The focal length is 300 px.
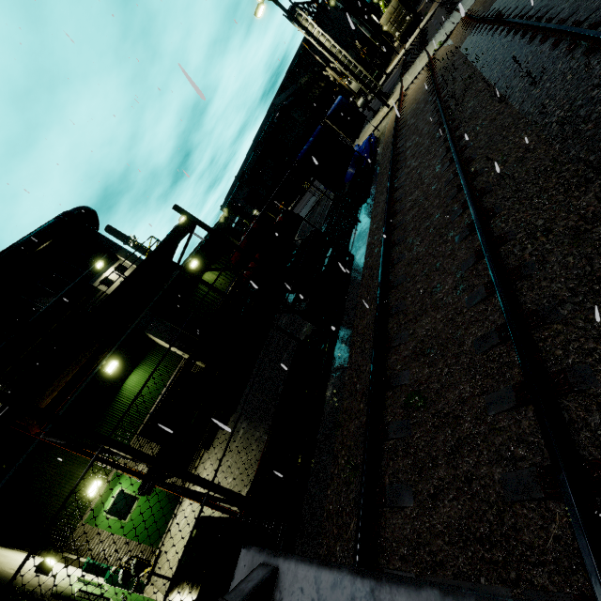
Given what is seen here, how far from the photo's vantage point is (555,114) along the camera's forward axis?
4883 mm

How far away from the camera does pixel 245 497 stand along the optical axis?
4559 mm

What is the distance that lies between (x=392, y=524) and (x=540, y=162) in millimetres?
5373

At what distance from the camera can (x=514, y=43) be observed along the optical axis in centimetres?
780

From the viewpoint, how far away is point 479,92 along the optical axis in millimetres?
8141

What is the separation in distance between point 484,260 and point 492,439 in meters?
2.50

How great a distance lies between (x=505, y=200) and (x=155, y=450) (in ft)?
42.8

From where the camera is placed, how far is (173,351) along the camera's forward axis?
1344cm

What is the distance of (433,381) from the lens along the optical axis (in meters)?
3.86

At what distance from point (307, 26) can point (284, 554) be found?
88.6 feet

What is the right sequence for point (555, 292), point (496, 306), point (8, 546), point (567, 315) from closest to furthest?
point (567, 315), point (555, 292), point (496, 306), point (8, 546)

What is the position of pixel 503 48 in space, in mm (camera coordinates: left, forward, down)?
(-5613, 8297, -6962)

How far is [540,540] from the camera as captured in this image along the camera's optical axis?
219 cm

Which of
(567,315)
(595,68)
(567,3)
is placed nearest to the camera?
(567,315)

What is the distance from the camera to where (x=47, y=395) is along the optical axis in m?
5.00

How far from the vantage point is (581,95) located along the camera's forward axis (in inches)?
178

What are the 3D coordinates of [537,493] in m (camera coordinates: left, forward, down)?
(-1.82, 2.30, 1.48)

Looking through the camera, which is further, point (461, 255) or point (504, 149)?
point (504, 149)

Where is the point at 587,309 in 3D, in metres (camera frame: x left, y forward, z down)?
(-2.67, 2.80, 0.08)

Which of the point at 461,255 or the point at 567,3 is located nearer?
the point at 461,255

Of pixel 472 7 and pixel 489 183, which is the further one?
pixel 472 7

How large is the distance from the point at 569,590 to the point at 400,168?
10432 mm

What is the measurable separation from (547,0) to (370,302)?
29.3 feet
